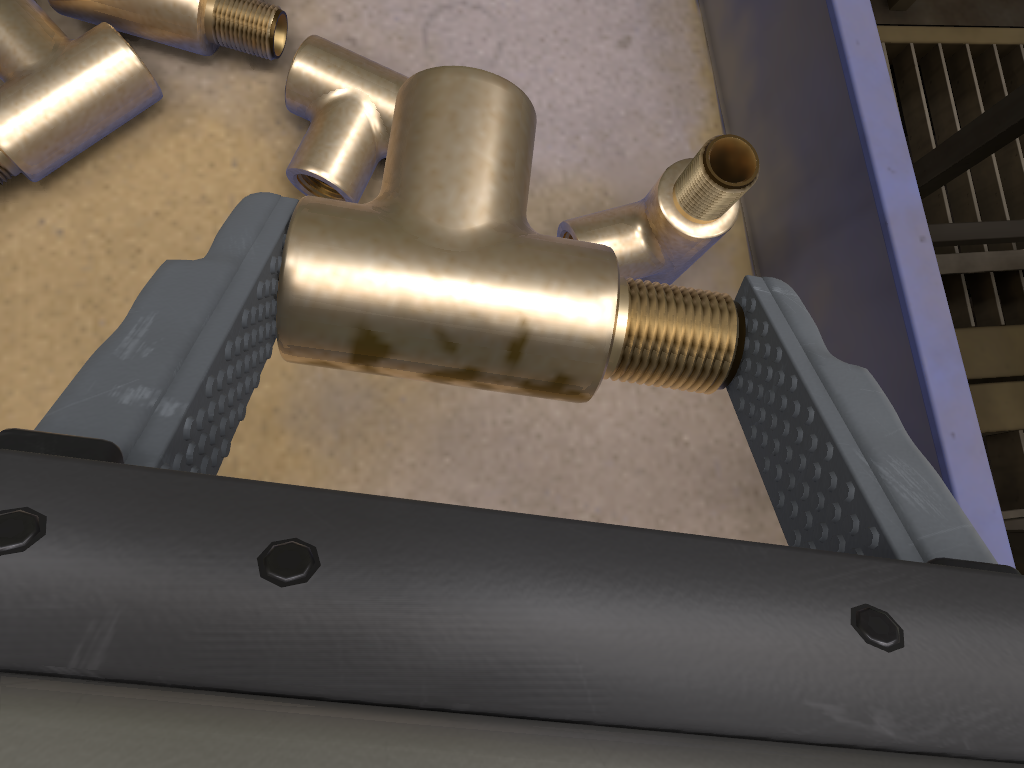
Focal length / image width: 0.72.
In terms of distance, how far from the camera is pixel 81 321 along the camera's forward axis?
0.286 m

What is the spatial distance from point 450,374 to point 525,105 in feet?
0.184

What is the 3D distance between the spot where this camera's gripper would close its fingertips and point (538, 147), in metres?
0.197

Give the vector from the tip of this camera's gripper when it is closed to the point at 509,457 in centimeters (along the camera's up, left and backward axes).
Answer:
(-5.1, 0.3, -14.9)

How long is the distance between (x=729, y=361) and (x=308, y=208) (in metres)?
0.083

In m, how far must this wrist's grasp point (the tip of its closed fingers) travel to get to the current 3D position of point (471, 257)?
0.021

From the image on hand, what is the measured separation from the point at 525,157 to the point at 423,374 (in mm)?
48

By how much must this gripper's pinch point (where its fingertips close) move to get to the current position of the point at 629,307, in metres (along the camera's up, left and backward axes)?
(-0.006, -0.020, 0.010)

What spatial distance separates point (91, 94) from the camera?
10.89 inches

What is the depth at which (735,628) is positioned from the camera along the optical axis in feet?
0.204

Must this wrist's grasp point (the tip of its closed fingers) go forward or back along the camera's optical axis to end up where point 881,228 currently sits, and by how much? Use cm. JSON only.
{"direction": "forward", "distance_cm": 10.7}

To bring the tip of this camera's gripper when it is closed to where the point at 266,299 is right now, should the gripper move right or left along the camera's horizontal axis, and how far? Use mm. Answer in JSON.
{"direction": "left", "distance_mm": 43}

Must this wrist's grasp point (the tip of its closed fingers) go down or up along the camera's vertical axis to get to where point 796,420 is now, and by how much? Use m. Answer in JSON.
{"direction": "down", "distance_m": 0.027}

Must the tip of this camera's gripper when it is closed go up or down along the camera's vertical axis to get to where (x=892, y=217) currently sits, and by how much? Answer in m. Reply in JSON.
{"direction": "up", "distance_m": 0.036}

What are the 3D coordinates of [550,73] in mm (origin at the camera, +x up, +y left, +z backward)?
(141, -17, -338)

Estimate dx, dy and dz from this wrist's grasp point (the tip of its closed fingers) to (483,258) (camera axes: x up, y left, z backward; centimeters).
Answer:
(0.1, 0.7, 1.8)

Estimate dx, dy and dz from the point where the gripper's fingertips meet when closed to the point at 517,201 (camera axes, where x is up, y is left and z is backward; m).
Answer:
(0.014, 0.001, 0.007)

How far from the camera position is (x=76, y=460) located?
0.063 meters

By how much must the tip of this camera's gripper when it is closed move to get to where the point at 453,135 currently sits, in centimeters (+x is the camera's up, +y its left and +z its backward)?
(2.5, 1.3, 1.2)

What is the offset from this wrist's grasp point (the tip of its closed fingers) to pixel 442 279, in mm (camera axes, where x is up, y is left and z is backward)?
(-3, 14, 20)
